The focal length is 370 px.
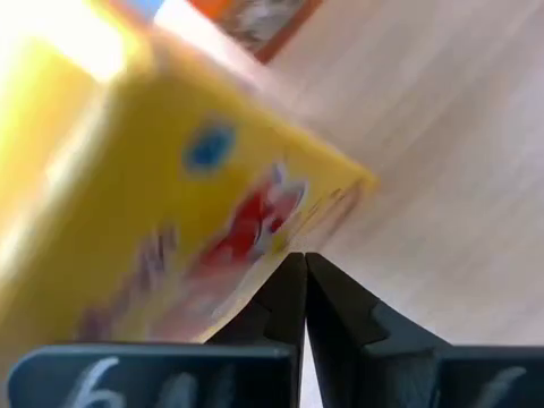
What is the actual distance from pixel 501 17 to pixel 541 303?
0.315 ft

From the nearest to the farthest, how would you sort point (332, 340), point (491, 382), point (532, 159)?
point (491, 382), point (332, 340), point (532, 159)

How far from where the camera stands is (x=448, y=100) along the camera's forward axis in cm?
12.8

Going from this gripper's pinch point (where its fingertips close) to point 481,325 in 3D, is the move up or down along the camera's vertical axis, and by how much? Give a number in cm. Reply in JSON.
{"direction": "down", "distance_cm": 2.2}

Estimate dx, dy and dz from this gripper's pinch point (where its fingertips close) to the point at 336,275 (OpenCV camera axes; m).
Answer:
(0.005, -0.003, -0.021)

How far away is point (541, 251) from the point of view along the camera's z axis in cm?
11.8

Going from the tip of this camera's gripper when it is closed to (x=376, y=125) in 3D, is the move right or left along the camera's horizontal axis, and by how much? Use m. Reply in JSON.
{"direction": "right", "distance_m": 0.028}

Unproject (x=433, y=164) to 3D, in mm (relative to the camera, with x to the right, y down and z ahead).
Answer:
(57, -14, 130)

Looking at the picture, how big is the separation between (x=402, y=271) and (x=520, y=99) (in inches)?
2.75

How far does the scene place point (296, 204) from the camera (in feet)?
0.28

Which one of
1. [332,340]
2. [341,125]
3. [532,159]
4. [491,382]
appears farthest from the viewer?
[341,125]

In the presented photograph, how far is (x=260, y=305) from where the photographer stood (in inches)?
2.79

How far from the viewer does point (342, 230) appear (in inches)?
5.56

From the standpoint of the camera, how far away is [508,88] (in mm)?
121

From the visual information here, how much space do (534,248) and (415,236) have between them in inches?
1.45

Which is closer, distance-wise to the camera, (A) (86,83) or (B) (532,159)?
(A) (86,83)

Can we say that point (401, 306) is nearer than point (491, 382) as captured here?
No

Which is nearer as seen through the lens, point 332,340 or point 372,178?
point 332,340

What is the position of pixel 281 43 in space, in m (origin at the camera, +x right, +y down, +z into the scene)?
(0.004, -0.065, 0.148)

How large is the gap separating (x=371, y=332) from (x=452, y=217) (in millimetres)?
83

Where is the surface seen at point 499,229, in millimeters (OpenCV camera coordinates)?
(77, 9, 122)

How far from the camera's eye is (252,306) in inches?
2.77

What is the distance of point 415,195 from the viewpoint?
13.2 cm

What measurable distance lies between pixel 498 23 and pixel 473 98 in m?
0.03

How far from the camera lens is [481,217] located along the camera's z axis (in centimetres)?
12.4

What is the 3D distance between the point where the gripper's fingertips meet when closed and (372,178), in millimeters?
46
